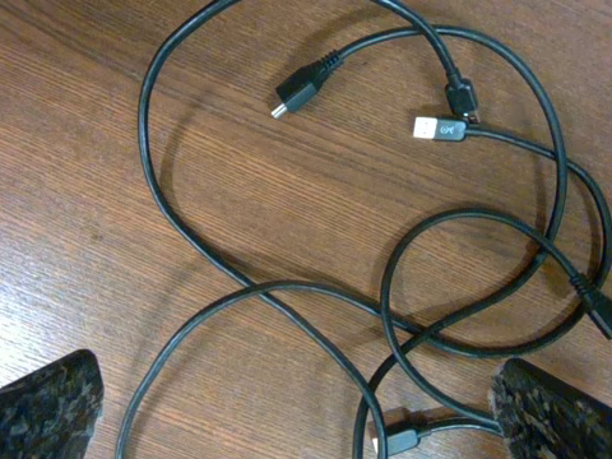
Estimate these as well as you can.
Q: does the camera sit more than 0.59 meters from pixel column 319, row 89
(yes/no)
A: no
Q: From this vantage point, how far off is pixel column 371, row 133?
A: approximately 0.259 meters
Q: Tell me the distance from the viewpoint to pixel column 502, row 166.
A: approximately 0.262 meters
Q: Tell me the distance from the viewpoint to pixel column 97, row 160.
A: approximately 0.251 meters
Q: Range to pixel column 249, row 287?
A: approximately 0.247 meters
